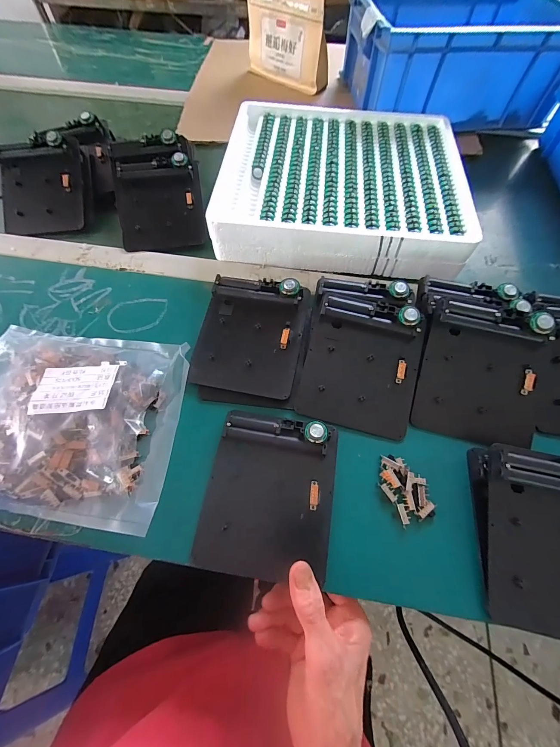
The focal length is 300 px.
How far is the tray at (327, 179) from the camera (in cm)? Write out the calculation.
Endpoints: (205, 213), (482, 237)
True size ≈ 39.8 cm
Size in pixels = √((482 - 205)² + (237 - 213)²) = 278 px
Depth = focal length · true size / size in pixels = 300 · 39.8 / 278 = 42.9 cm
